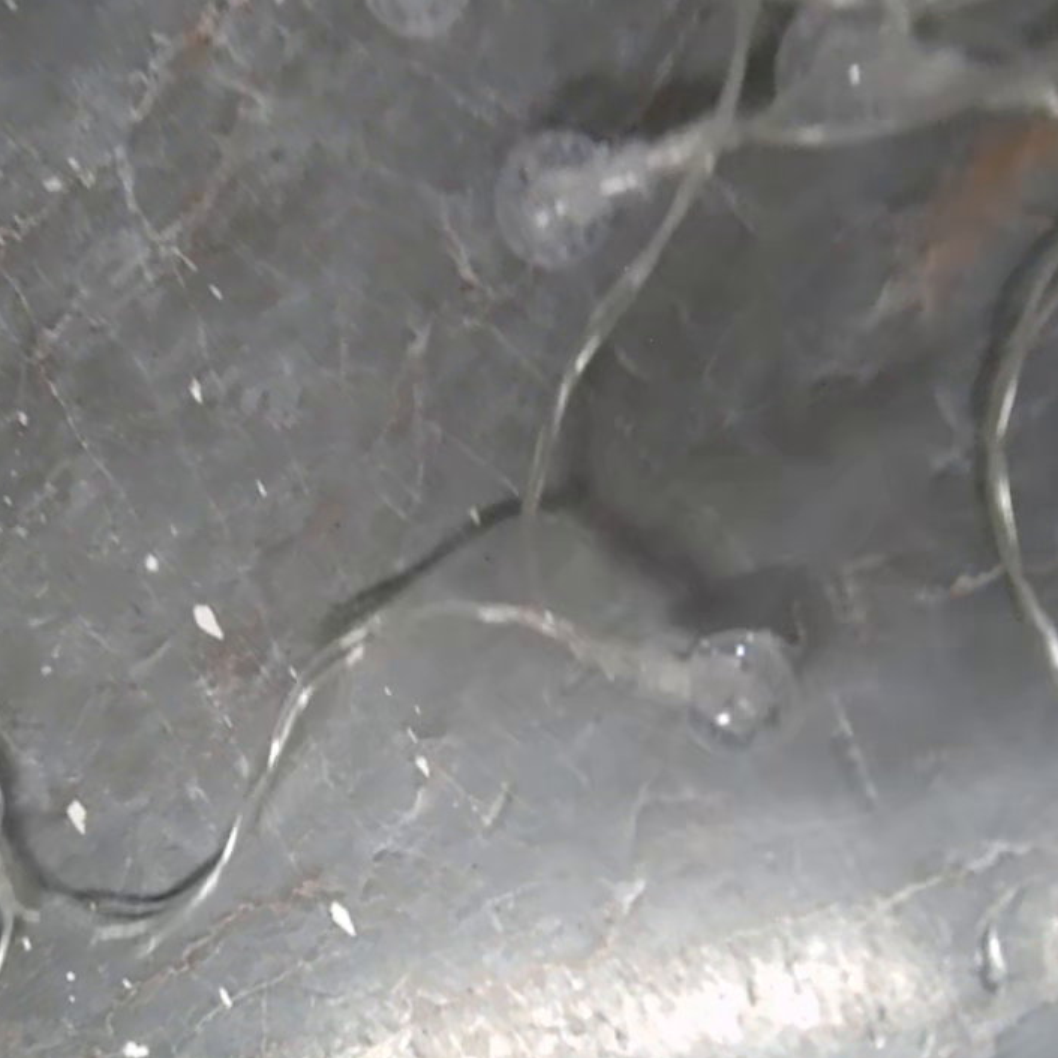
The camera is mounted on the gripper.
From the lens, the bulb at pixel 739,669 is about 15 centimeters away.
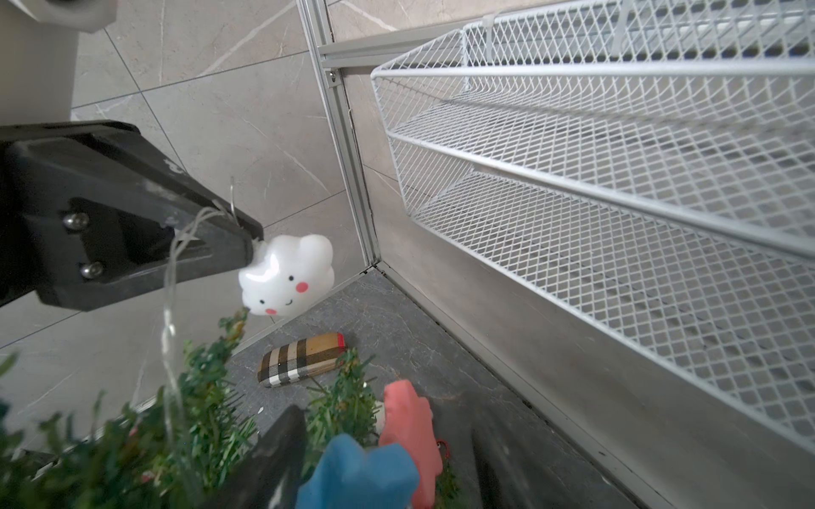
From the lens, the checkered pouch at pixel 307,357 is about 49 centimeters away.
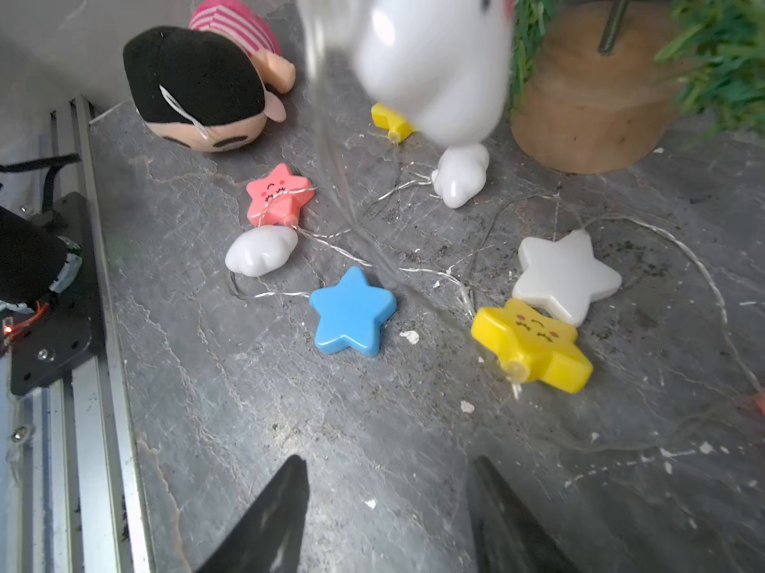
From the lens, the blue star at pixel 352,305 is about 21 centimeters away.
